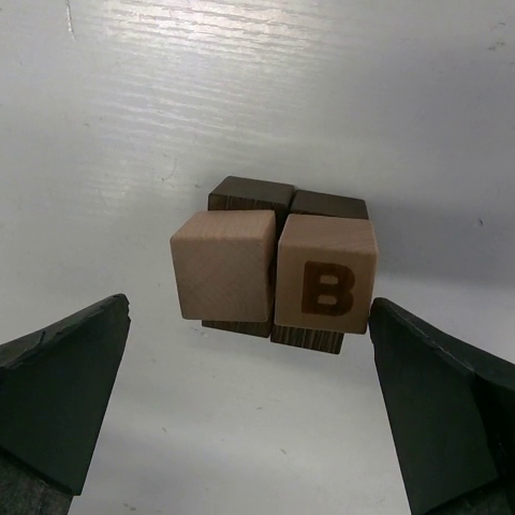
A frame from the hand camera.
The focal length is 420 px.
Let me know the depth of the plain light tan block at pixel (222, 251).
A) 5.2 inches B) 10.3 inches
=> A) 5.2 inches
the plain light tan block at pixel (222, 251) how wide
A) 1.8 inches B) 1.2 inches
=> B) 1.2 inches
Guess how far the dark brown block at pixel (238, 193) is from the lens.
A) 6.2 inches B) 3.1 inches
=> A) 6.2 inches
